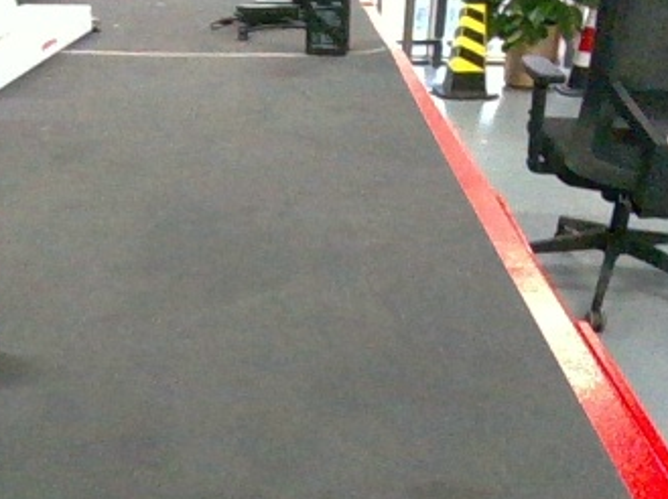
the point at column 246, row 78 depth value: 131.0 centimetres
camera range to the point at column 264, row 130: 105.5 centimetres
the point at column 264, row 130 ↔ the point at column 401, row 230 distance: 34.0 centimetres
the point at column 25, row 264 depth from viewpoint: 67.7 centimetres
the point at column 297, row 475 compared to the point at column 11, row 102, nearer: The point at column 297, row 475
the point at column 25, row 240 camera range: 72.5 centimetres
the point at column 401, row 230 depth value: 77.9 centimetres
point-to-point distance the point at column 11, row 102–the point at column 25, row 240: 49.8 centimetres
